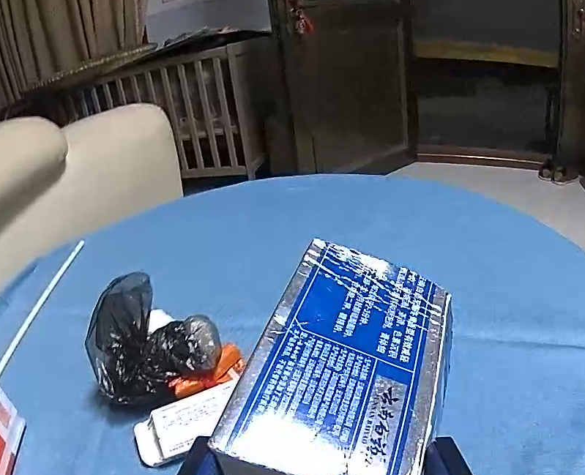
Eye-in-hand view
the orange wrapper located at (228, 361) depth value (cm) ... 39.2
the thin white stick located at (39, 306) depth (cm) ... 58.8
dist the white blister strip located at (181, 427) to the thin white stick located at (39, 306) (cm) ... 38.4
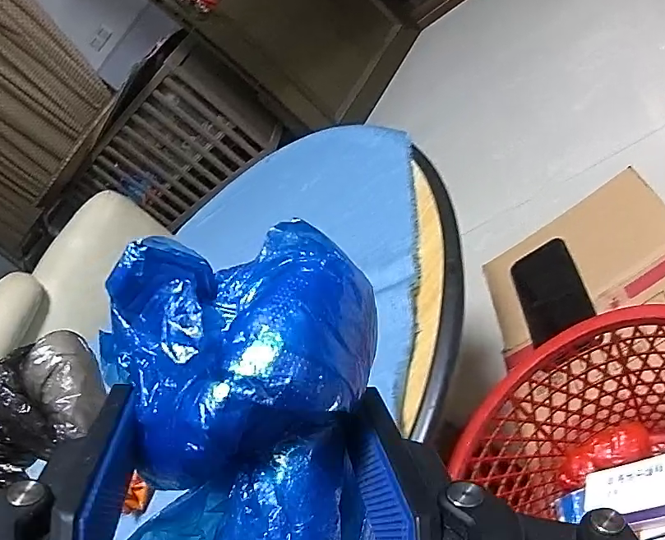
the bunched blue plastic bag located at (254, 380) depth value (cm) ... 9.9
the cardboard box located at (633, 250) depth (cm) ... 45.4
dist the bunched blue plastic bag located at (254, 380) to the black bag located at (34, 399) (cm) ... 12.3
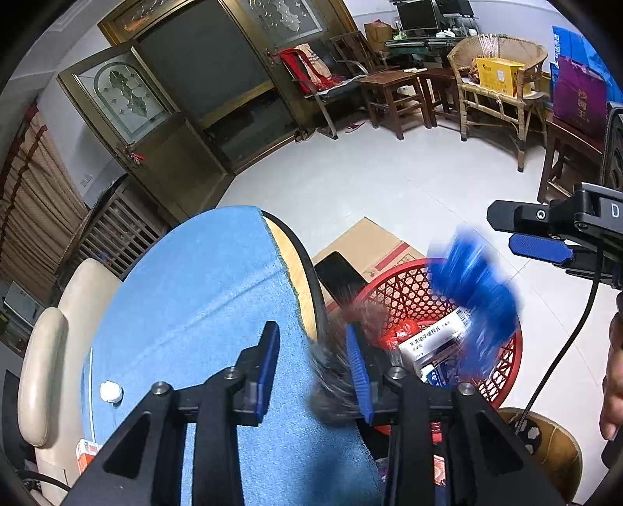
the spot at (164, 300) depth value (cm) ... 48.9
the spot at (336, 241) depth (cm) ... 58.2
dist the spot at (149, 315) to the spot at (164, 300) (cm) ... 6.6
